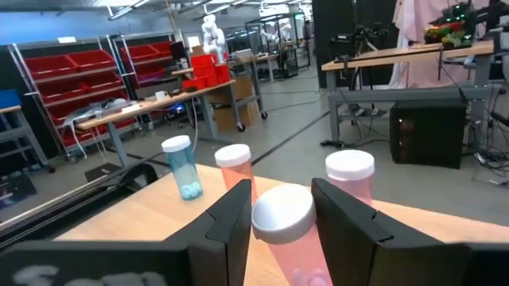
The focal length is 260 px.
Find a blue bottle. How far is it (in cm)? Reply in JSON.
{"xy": [177, 149], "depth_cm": 24.2}
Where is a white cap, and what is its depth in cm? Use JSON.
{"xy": [283, 215], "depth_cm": 9.7}
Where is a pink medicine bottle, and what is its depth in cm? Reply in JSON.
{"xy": [232, 156], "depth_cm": 19.0}
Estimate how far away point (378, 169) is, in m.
2.151
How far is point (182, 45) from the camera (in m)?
4.466
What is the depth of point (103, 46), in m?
4.175
